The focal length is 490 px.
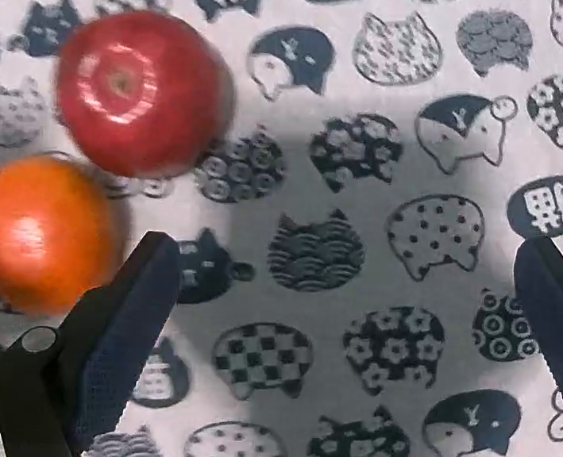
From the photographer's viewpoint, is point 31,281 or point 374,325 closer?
point 31,281

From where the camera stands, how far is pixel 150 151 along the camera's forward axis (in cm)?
18.1

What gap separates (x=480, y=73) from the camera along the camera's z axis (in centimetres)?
20.7

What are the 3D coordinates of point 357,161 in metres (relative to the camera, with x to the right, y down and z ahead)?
(0.034, -0.029, 0.214)

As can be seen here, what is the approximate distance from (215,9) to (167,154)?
0.083m

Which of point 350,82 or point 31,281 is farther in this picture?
point 350,82

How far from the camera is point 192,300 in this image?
0.696 ft

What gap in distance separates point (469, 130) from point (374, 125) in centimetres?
4.4

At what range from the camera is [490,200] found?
0.657 ft

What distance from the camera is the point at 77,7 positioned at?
0.226 metres

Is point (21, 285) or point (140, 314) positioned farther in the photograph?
point (21, 285)

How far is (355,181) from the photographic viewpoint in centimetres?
21.3

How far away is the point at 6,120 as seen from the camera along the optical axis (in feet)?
0.763

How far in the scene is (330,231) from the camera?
0.691 ft

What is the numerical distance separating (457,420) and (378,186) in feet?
0.355

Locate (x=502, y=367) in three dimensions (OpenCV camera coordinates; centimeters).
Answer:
(8.8, 6.2, 18.5)

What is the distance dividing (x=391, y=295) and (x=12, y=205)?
0.513ft
